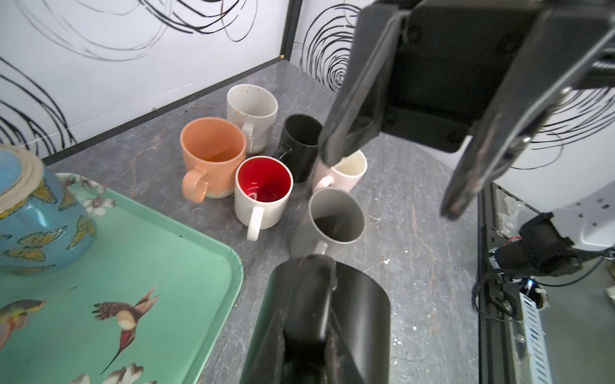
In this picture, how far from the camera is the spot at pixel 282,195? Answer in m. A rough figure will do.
0.36
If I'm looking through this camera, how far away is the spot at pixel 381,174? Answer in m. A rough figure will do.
0.53
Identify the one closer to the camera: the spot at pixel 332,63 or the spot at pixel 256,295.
spot at pixel 256,295
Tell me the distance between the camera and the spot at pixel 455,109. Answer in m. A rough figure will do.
0.12
